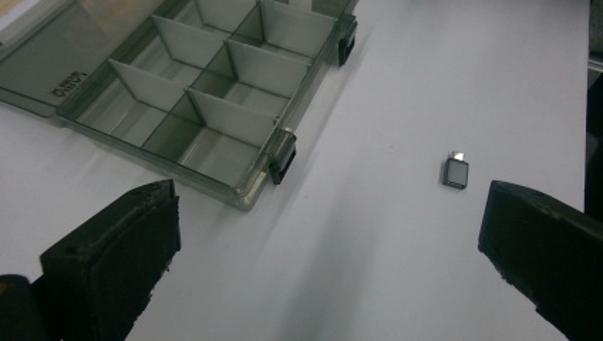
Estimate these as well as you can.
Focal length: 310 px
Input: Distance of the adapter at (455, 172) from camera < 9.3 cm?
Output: No
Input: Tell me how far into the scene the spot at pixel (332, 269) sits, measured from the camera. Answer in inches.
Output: 7.4 in
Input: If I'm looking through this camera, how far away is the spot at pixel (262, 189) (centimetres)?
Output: 20.1 cm
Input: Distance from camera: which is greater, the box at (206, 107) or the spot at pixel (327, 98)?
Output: The spot at pixel (327, 98)
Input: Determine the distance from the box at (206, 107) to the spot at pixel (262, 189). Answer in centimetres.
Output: 6.5 cm
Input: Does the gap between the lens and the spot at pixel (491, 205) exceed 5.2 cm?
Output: Yes
